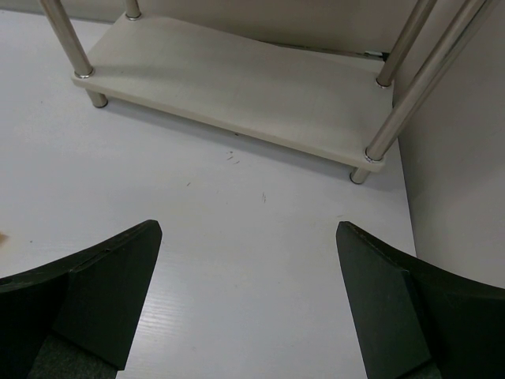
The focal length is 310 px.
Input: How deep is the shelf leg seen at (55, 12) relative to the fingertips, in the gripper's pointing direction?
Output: Roughly 13.3 inches.
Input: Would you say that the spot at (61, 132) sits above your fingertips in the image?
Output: Yes.
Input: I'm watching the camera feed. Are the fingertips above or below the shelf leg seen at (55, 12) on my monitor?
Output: In the image, the fingertips are below the shelf leg seen at (55, 12).
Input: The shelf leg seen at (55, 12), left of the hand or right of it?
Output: Left, no doubt.
